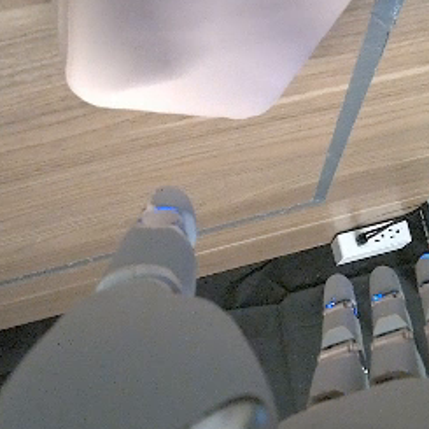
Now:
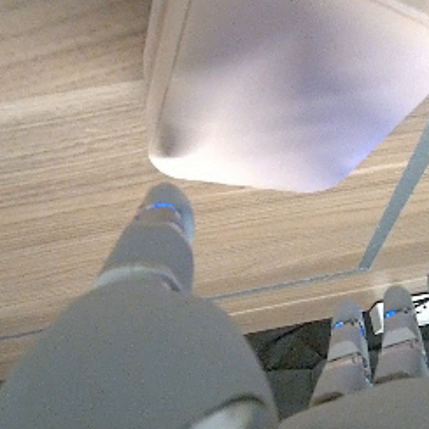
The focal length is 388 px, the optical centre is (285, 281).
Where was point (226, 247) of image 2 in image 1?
[176, 184]
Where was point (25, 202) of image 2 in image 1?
out of view
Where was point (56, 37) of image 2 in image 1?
out of view
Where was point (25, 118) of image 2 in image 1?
out of view
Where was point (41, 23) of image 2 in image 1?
out of view
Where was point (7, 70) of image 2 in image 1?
out of view
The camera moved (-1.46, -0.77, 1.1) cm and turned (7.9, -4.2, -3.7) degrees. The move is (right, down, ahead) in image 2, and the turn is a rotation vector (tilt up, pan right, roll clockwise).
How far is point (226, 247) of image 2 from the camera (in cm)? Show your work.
Match in image 1: (176, 184)
Lens distortion: small, but non-square pixels can throw off triangulation
Depth by eye ~ 35.1 cm
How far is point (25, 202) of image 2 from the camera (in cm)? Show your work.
Match in image 1: out of view, so can't triangulate
Depth by eye ~ 24.3 cm
